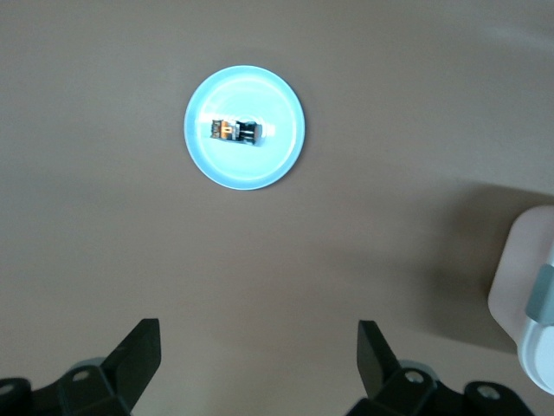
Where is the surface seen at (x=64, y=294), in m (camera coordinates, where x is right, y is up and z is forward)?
(-0.395, -0.151, 0.610)

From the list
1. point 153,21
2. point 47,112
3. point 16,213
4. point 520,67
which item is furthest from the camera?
point 16,213

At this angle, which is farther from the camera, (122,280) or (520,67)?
(122,280)

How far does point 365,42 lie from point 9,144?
613 mm

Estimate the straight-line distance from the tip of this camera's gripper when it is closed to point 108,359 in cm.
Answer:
7.0

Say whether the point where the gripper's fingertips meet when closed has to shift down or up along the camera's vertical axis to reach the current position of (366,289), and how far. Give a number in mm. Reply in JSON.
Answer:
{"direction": "down", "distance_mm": 64}

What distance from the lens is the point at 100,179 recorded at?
0.57 metres

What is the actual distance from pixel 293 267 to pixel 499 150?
35.9 cm

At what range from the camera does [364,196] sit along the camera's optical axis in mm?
524

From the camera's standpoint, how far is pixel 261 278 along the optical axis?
0.56 m

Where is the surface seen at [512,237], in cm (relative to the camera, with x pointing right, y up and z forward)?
(34.0, -3.8, 48.5)

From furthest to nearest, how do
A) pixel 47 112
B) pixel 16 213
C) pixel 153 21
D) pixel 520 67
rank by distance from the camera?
pixel 16 213 > pixel 47 112 > pixel 153 21 > pixel 520 67

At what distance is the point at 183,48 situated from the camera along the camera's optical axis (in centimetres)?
51.8

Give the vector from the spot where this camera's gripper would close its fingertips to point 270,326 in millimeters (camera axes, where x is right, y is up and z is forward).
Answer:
(-6, -135, 412)

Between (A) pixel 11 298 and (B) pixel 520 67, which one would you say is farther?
(A) pixel 11 298

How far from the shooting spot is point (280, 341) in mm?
578

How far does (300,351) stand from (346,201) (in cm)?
27.1

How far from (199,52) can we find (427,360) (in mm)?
619

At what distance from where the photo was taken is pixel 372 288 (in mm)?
546

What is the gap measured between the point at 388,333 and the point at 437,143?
1.031 feet

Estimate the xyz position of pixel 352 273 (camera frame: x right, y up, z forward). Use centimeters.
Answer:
(11.9, -10.0, 54.6)

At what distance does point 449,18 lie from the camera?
0.47m

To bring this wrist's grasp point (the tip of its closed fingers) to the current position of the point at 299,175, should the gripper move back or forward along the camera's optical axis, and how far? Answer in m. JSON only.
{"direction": "forward", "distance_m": 0.366}

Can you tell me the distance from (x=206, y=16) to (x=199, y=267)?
399mm

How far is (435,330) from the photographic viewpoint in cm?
54.6

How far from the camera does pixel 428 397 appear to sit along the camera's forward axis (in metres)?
0.10

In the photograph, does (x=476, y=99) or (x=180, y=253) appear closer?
(x=476, y=99)
